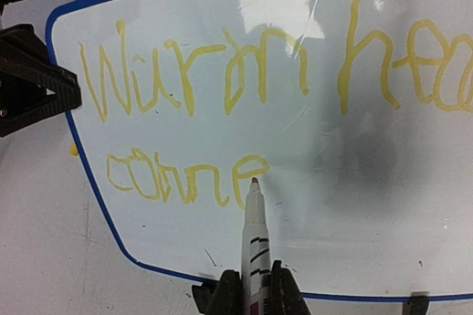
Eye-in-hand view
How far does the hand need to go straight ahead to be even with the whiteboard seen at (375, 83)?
~2.4 in
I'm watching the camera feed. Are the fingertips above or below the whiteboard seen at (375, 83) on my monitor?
below
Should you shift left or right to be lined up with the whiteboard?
right
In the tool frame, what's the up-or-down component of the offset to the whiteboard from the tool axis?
up 1.8 in
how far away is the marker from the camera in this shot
~3.7 in
